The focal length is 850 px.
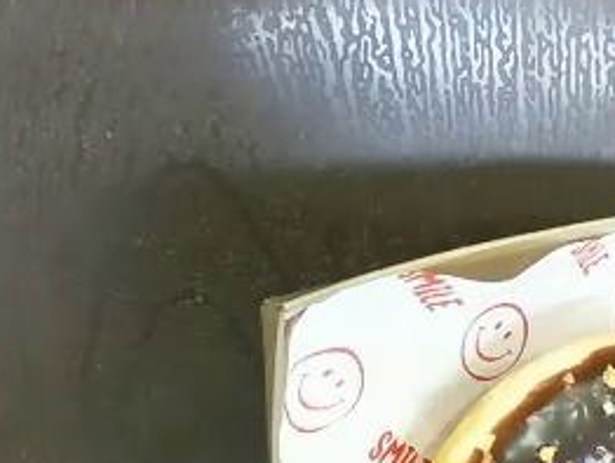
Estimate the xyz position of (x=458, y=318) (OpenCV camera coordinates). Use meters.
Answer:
(0.028, 0.016, 0.154)

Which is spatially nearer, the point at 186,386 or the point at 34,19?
the point at 34,19

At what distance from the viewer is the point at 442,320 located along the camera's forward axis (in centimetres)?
15.2

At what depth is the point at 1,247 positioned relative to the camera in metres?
0.192

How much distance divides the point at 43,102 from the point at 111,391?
0.072 metres

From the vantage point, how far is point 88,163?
0.188 metres

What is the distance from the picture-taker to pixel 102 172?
0.189 metres

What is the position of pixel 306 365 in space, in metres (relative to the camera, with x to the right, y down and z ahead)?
(0.000, 0.023, 0.144)

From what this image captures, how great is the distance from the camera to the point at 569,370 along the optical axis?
0.505 feet

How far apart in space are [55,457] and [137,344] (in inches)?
1.58

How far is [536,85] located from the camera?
7.45 inches

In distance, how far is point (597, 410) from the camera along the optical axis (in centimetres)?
15.3

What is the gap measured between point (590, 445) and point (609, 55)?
0.297 feet

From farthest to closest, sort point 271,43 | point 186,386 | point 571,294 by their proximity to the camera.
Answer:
1. point 186,386
2. point 271,43
3. point 571,294

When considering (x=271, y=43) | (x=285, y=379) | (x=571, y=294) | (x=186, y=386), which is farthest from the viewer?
(x=186, y=386)

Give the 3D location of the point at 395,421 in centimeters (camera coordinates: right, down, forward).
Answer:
(1.6, 3.5, 15.3)

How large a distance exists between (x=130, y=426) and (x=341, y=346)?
0.084 metres

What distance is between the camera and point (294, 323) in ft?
0.462

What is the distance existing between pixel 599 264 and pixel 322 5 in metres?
0.080

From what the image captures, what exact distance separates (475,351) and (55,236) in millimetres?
99

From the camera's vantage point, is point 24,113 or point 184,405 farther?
point 184,405

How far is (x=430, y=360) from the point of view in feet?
0.502

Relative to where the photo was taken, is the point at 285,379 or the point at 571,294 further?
the point at 571,294
